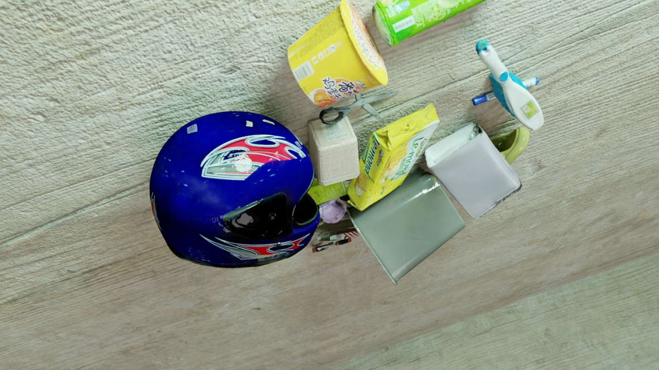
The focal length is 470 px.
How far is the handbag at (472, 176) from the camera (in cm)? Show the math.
Opposite edges: (445, 137), (497, 205)
Physical size: about 19.9 cm
Apparent size = sqrt((497 - 445)^2 + (205 - 137)^2) = 86 px
Distance from the camera = focal length * physical size / apparent size = 470 * 19.9 / 86 = 108.8 cm
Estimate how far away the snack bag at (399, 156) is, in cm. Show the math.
Opposite edges: (430, 104), (356, 209)
Physical size: about 27.2 cm
Apparent size = sqrt((430 - 356)^2 + (209 - 104)^2) = 128 px
Distance from the camera = focal length * physical size / apparent size = 470 * 27.2 / 128 = 99.9 cm
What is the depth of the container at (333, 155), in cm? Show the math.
Opposite edges: (319, 119), (319, 184)
Physical size: about 12.9 cm
Apparent size = 184 - 119 = 65 px
Distance from the camera = focal length * physical size / apparent size = 470 * 12.9 / 65 = 93.3 cm
